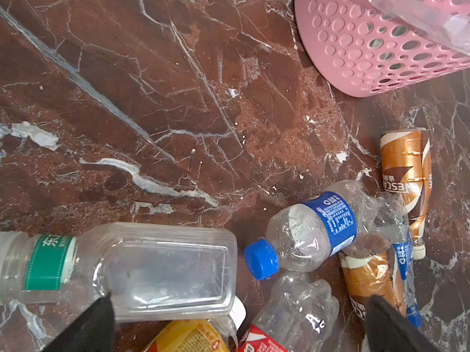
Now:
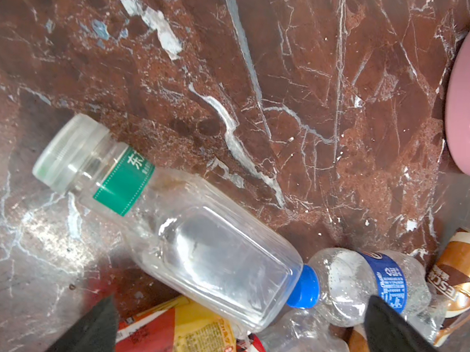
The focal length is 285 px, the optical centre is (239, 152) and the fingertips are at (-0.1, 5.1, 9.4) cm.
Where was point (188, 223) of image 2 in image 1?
[112, 261]
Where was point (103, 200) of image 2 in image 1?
[34, 287]
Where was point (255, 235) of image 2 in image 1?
[180, 238]
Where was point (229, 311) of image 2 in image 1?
[189, 310]
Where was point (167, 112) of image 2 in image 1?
[72, 191]
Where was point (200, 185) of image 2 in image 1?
[113, 228]
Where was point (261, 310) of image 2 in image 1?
[220, 293]
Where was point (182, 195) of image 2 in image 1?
[97, 244]
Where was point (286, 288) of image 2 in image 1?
[229, 262]
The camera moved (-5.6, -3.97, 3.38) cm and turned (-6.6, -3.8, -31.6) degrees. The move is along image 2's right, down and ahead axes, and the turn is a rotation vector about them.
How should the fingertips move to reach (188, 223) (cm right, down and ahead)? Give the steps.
Match in image 1: (112, 261)
Lens distortion: small
With the camera's turn undone = (112, 261) rotated by (6.6, 3.8, 31.6) degrees = (108, 151)
Shift in x = 108 - 188 = -80 px
Pixels from centre = 108 - 239 = -131 px
Depth = (focal length * move right - pixels from centre * move ahead) / shift = (285 * (-5.6) - (-131) * 3.38) / (-80) = (-1596 - (-442.78)) / (-80) = -1153.22 / (-80) = 14.4 cm
Right of the camera: about -2.6 cm
Down from the camera: about 3.4 cm
From the fingertips = (right, down, depth) - fingertips = (-2.6, 3.4, 14.4) - (-0.1, 5.1, 9.4) = (-2.5, -1.7, 5.0) cm
Between the fingers? no
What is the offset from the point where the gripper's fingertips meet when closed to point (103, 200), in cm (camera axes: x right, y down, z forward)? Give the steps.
Match in image 1: (34, 287)
Lens distortion: small, but non-square pixels can throw off triangulation
Depth: about 14.6 cm
Right of the camera: about -7.0 cm
Down from the camera: about 2.3 cm
From the fingertips = (right, down, depth) - fingertips = (-7.0, 2.3, 14.6) - (-0.1, 5.1, 9.4) = (-6.9, -2.8, 5.2) cm
Between the fingers? no
